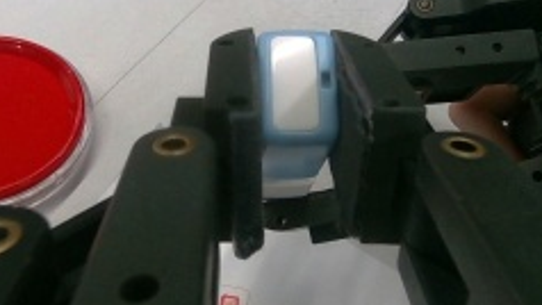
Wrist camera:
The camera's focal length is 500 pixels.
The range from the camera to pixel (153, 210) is 6.6 cm.
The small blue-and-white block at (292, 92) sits 10.3 cm from the camera.
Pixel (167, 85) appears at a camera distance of 22.8 cm.
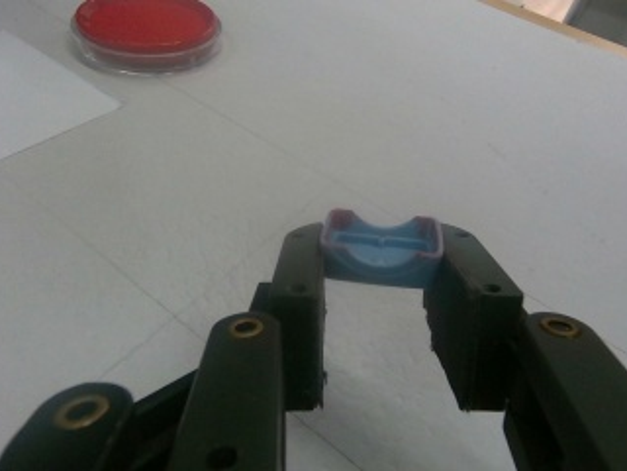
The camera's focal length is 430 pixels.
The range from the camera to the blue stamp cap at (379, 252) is 7.9 cm.
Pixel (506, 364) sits 6.8 cm from the camera.
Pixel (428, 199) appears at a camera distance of 19.4 cm.
